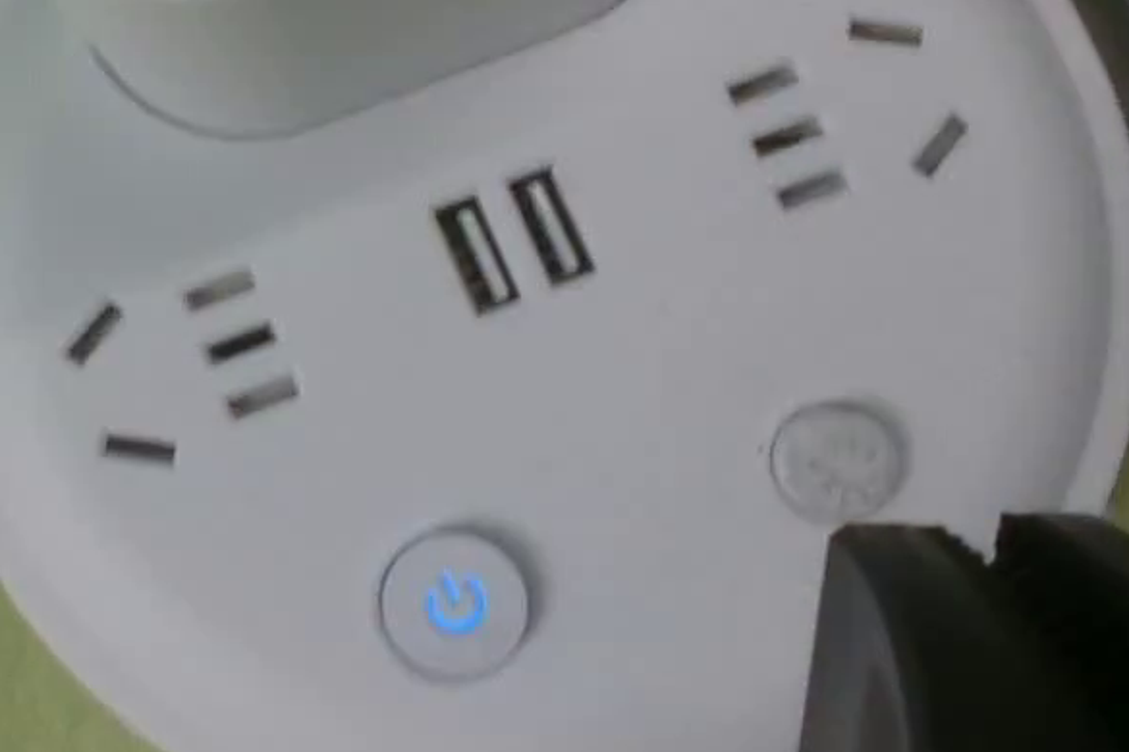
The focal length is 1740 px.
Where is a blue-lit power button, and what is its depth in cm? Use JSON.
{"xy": [454, 587], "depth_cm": 17.7}
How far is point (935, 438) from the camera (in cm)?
18.0
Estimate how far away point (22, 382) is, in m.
0.186
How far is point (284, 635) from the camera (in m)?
0.179
